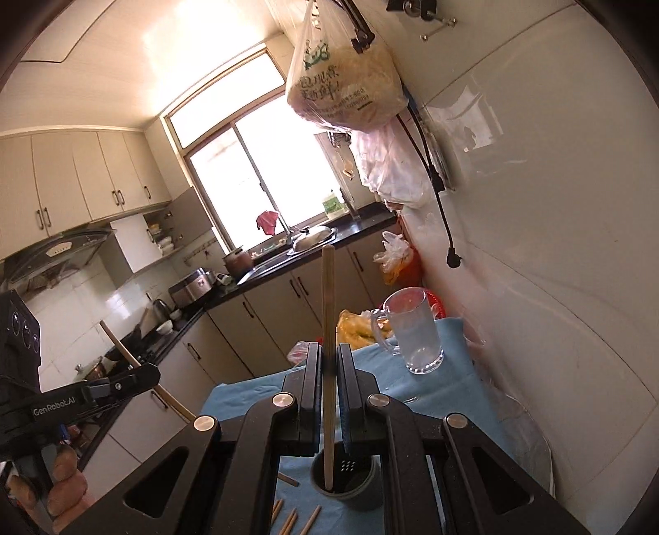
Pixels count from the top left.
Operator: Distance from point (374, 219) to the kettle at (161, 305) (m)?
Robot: 1.694
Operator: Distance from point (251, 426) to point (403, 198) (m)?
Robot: 0.581
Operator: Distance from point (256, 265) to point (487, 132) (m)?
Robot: 1.950
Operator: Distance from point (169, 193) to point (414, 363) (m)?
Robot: 2.343
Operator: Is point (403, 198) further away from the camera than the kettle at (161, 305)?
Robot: no
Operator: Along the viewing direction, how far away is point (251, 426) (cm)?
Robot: 6.6
